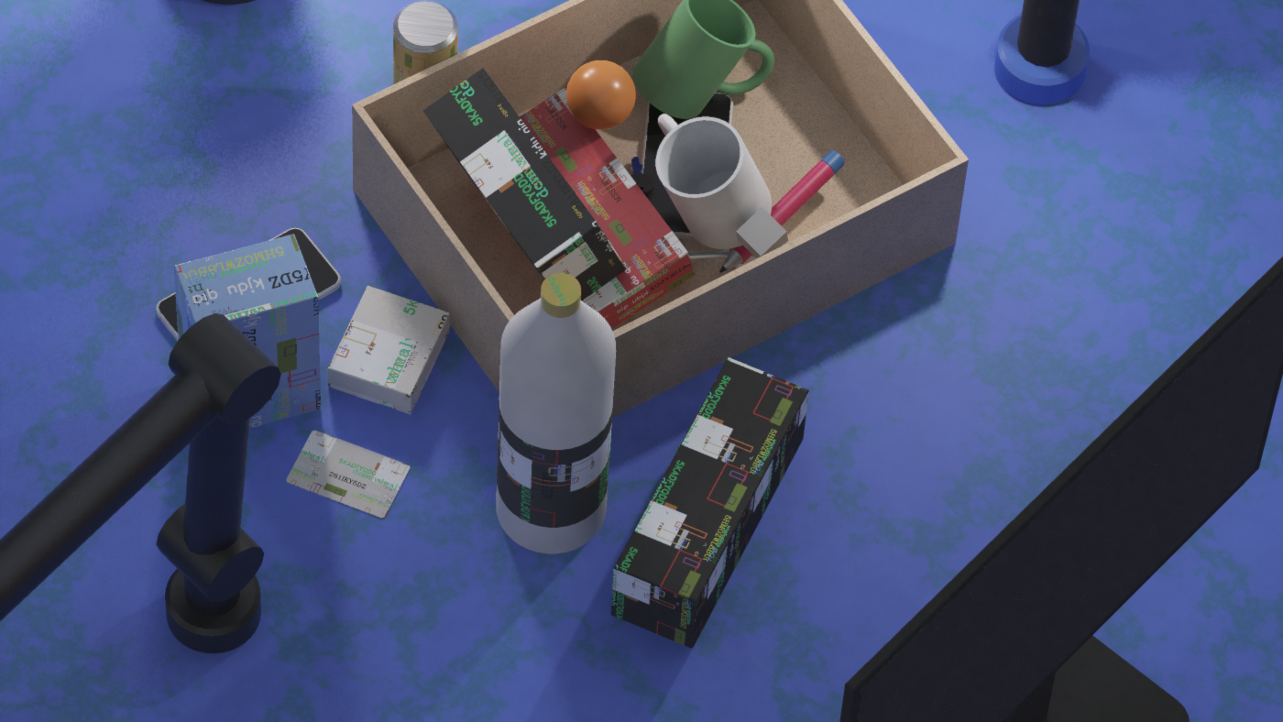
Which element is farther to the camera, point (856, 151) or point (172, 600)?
point (856, 151)

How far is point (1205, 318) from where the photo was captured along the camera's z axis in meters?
4.434

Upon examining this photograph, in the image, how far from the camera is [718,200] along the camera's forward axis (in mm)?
4335

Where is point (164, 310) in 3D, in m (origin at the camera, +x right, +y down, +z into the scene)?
(-0.387, -0.041, 4.391)

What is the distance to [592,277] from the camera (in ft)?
14.264

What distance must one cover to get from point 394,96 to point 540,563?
40.7 cm

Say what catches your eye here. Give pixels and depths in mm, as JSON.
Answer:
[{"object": "card", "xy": [348, 474], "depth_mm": 4321}, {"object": "marker", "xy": [793, 201], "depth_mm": 4426}]

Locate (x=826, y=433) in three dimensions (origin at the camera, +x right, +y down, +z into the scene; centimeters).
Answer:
(14.9, 5.9, 435.9)

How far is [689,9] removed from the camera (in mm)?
4439

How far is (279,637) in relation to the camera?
4237 mm

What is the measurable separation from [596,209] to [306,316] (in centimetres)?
29.5

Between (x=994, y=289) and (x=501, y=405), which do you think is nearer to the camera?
(x=501, y=405)

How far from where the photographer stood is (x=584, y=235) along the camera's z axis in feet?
14.062

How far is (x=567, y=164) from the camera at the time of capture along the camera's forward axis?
442.5 cm

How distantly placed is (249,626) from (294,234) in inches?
15.02

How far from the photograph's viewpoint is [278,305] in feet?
13.816

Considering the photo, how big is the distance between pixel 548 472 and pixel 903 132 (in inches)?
18.60

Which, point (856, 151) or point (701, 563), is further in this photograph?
point (856, 151)
